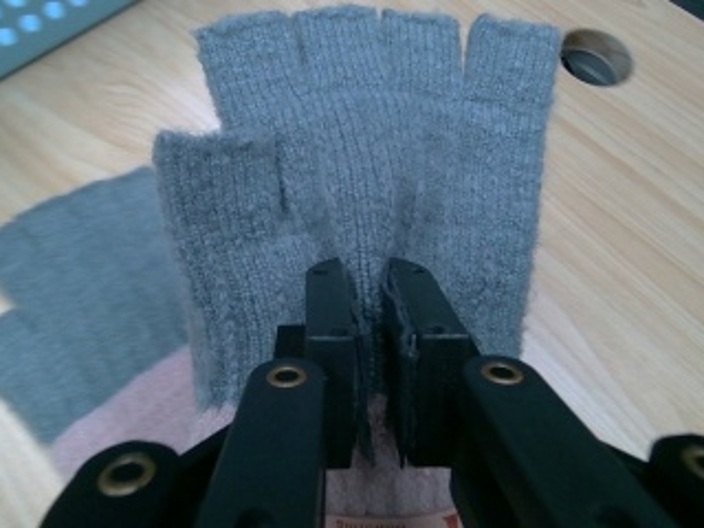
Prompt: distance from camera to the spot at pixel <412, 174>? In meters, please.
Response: 0.117 meters

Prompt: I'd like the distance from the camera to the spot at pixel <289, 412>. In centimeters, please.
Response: 6.0 centimeters

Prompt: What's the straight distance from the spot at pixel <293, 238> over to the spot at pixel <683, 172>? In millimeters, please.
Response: 269 millimeters

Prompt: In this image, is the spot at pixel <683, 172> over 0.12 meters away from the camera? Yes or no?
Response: yes

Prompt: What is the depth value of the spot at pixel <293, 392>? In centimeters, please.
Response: 6.4 centimeters

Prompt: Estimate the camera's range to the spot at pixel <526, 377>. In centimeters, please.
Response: 6.9 centimeters

